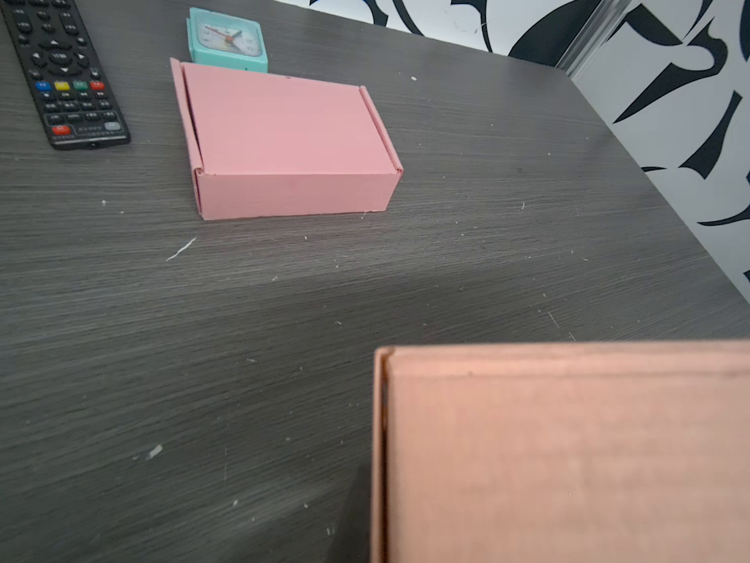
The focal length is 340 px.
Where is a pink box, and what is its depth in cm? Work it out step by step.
Pixel: (290, 148)
Edge pixels: (186, 139), (385, 129)
Size in pixels = sqrt((385 - 186)^2 + (139 - 129)^2) = 199 px
Actual size ≈ 15.4 cm
Depth = focal length * actual size / size in pixels = 340 * 15.4 / 199 = 26.3 cm
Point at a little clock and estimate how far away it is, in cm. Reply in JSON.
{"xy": [226, 43], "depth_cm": 30.0}
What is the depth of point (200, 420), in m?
0.18
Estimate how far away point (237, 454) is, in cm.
18.3
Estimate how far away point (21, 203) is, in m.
0.20
